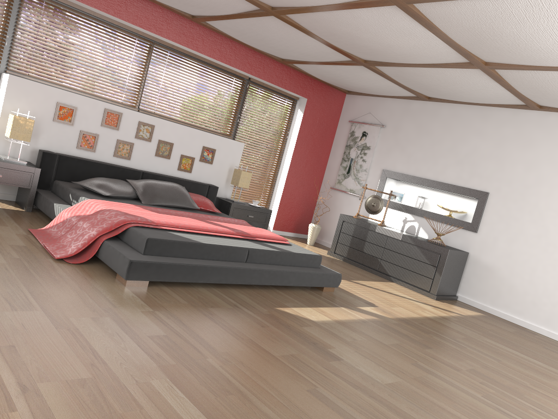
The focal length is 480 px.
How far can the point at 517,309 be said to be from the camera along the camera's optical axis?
546 centimetres

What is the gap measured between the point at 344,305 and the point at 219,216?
1.62m

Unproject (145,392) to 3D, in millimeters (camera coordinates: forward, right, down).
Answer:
(1949, -537, 737)

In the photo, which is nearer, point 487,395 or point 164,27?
point 487,395

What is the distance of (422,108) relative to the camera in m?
6.70

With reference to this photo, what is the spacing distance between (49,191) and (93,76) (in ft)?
4.59

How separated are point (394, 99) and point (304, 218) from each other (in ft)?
7.51

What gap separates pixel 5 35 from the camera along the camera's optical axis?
15.5 ft

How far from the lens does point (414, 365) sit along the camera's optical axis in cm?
313

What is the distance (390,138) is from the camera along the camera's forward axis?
7007mm

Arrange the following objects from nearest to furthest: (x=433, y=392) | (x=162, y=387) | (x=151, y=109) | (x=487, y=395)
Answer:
1. (x=162, y=387)
2. (x=433, y=392)
3. (x=487, y=395)
4. (x=151, y=109)

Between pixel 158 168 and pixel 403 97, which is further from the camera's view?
pixel 403 97

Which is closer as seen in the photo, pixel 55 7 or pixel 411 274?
pixel 55 7

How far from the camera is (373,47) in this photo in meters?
4.54

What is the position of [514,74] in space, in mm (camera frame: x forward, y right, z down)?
(4386, 2139, -1224)

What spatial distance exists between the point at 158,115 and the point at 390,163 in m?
3.28

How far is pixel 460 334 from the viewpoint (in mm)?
4298

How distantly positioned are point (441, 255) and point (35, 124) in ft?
15.1

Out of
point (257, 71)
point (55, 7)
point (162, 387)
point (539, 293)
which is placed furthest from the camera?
point (257, 71)

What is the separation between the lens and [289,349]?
9.30 ft

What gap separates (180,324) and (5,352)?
969 millimetres

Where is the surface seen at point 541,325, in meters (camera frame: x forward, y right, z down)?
(5.26, 2.86, 1.26)

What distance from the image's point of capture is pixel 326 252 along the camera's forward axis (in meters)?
6.96
